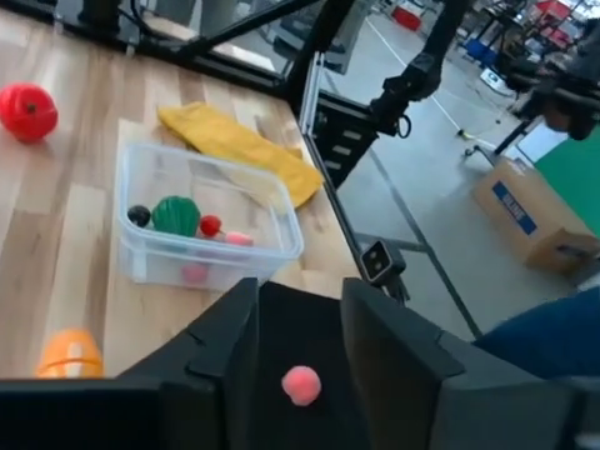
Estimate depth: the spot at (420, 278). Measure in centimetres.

About 208.9 cm

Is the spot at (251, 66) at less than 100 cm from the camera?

Yes

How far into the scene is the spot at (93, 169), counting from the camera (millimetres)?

About 438 mm

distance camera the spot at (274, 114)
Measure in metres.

About 0.731 m

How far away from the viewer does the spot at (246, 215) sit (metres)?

About 0.509 m

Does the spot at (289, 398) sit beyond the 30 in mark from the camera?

No

